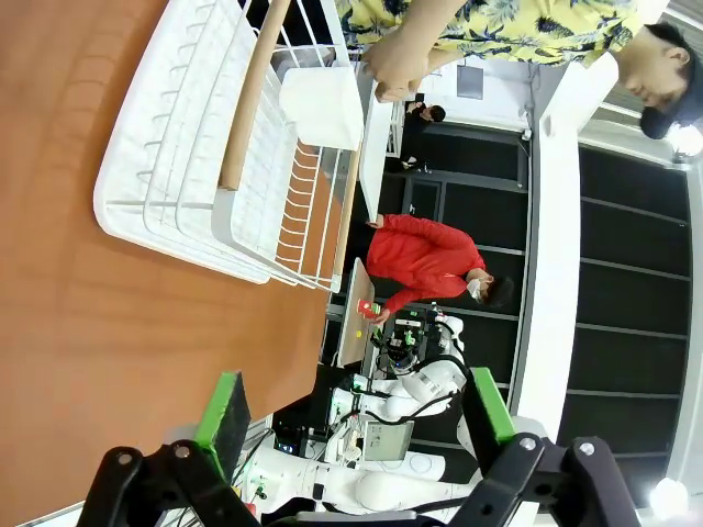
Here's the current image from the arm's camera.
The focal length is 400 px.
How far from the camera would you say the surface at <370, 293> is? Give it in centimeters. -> The depth is 265.1 cm.
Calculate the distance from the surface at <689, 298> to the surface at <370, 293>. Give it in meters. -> About 4.559 m, straight-line.
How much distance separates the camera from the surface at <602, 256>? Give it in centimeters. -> The surface at <602, 256> sits about 433.3 cm away.
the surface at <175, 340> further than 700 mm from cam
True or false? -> false
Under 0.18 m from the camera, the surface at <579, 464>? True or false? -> true
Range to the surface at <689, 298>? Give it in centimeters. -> The camera is 392.6 cm from the surface at <689, 298>.
